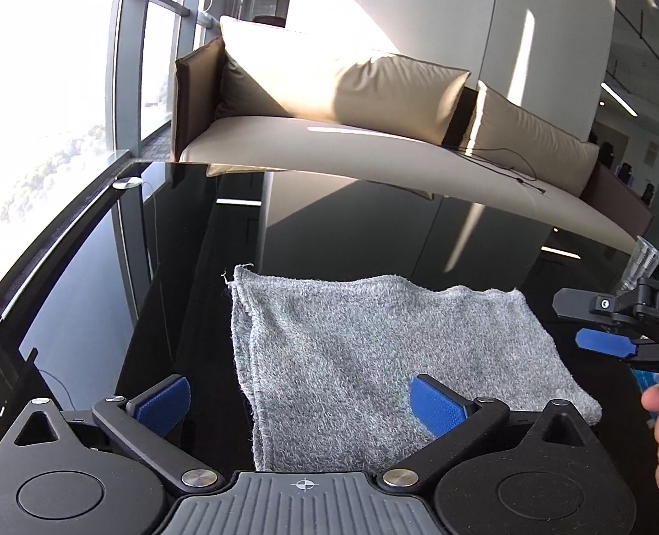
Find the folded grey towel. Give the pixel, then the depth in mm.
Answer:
[391, 357], 208 mm

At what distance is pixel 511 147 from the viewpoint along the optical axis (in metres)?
1.42

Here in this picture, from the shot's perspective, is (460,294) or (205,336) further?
(460,294)

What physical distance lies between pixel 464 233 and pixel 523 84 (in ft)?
5.72

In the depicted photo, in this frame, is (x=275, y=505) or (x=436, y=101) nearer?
(x=275, y=505)

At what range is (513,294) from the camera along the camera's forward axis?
1.008 ft

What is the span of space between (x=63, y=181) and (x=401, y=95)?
1.56 m

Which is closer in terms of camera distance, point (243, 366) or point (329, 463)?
point (329, 463)

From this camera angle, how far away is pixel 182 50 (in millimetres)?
2761

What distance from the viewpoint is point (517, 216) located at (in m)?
0.56

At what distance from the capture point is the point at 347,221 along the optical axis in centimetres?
37.5

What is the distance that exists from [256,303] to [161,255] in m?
0.11

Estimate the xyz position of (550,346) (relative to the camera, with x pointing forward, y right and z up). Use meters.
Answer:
(0.252, 0.198, -0.065)

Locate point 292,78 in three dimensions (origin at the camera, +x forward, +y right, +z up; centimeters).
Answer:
(108.4, -11.8, 67.5)

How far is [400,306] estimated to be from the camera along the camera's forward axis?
0.25m

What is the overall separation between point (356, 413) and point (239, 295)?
0.356ft

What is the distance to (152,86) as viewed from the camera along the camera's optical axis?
7.233 feet

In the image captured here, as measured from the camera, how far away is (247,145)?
0.73 m

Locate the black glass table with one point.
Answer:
(171, 261)
